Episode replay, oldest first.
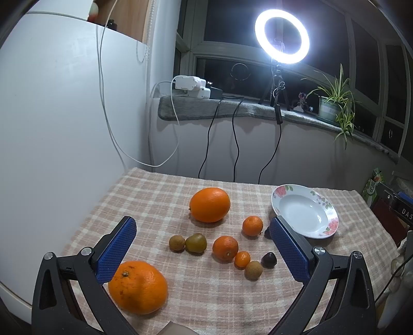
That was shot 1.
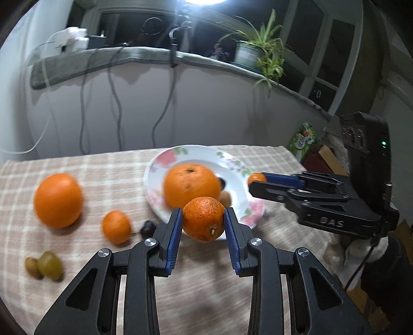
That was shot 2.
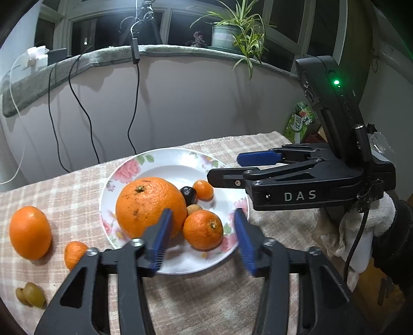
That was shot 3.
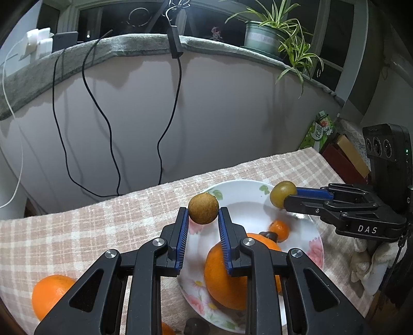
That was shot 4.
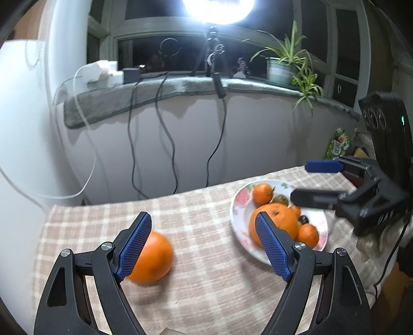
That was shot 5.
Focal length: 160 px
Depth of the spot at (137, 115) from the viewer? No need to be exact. Somewhere near 36 centimetres.
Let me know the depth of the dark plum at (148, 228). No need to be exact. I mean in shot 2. The dark plum at (148, 228) sits about 16 centimetres away.
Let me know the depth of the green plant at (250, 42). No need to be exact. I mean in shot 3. It's 28 centimetres away.
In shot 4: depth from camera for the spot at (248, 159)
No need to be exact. Roughly 61 centimetres from the viewpoint.
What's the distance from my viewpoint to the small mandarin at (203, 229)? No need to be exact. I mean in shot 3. It's 13 centimetres away.
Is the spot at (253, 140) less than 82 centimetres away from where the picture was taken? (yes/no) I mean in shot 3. Yes
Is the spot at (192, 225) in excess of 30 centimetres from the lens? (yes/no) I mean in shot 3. No
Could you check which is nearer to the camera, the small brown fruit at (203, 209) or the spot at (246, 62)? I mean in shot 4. That would be the small brown fruit at (203, 209).
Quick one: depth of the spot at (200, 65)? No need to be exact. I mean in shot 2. It's about 38 centimetres away.
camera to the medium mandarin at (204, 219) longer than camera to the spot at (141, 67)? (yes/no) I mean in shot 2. No
